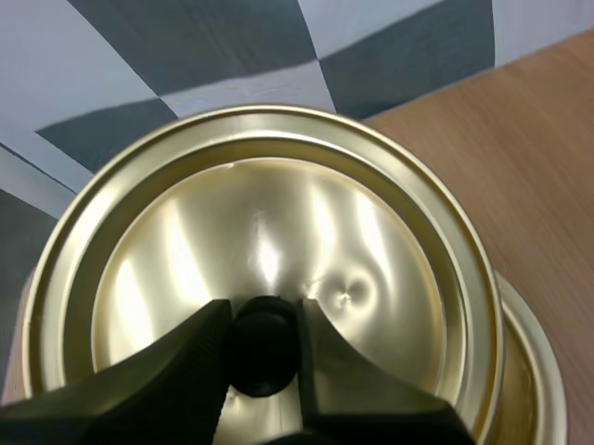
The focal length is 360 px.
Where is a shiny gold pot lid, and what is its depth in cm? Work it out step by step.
Pixel: (242, 203)
Opposite edges: (50, 239), (495, 285)
Apparent span = √((495 − 50)² + (285 − 239)²) = 447 px
Actual span ≈ 17.0 cm
Depth = focal length × actual span ÷ apparent span = 360 × 17.0 ÷ 447 = 13.7 cm
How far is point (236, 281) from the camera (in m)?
0.146
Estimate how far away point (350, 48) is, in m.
0.323
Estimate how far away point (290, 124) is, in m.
0.147
